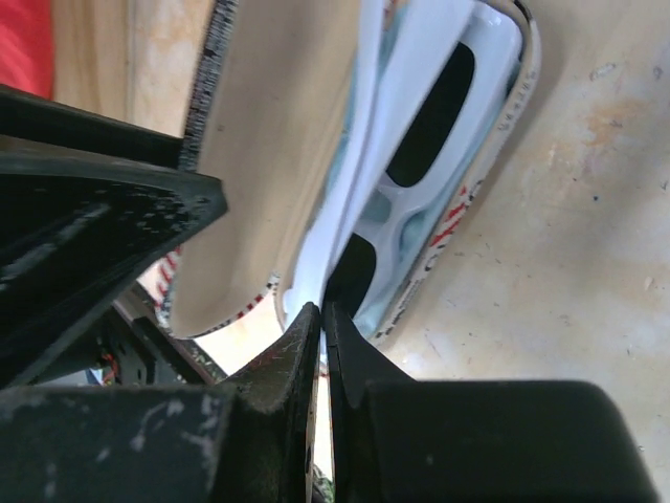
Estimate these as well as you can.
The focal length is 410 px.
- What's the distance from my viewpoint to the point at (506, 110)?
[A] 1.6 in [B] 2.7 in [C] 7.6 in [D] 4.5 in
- [D] 4.5 in
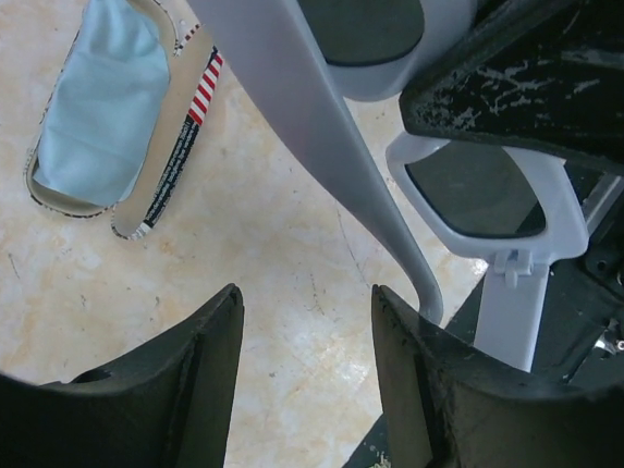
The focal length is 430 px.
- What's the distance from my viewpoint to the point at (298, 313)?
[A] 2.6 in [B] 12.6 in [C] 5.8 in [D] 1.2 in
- [B] 12.6 in
